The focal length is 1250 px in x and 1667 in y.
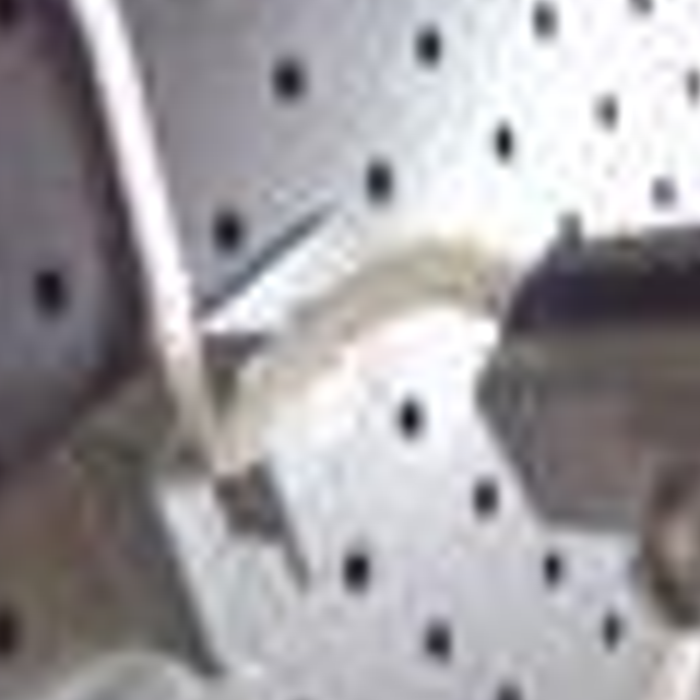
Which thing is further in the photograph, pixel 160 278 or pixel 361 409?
pixel 361 409

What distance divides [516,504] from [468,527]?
0.014m

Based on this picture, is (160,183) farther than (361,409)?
No

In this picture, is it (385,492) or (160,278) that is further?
(385,492)

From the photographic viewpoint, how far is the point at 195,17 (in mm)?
210

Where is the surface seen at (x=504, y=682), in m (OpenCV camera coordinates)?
(0.033, 0.053, 0.261)

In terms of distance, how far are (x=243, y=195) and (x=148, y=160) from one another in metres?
0.023

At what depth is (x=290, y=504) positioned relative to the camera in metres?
0.189

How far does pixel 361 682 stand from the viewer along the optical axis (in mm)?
236

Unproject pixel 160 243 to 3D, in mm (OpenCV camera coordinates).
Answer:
(-30, -13, 199)

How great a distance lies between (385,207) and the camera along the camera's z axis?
238mm

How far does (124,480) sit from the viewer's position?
18.0cm

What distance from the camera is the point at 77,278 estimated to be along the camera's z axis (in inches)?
7.75

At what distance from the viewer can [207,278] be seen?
21.2cm

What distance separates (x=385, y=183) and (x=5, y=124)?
3.17 inches

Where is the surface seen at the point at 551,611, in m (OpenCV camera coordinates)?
(0.044, 0.043, 0.270)

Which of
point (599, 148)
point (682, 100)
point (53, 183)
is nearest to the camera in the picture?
point (53, 183)

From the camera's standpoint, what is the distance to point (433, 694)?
24.8 centimetres

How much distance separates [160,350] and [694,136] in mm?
158

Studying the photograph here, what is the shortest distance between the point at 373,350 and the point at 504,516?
0.160 feet

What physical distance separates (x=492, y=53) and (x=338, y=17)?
0.041m

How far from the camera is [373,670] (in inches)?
9.37

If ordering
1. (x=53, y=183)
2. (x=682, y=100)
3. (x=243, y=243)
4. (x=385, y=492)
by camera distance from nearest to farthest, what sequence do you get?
(x=53, y=183), (x=243, y=243), (x=385, y=492), (x=682, y=100)
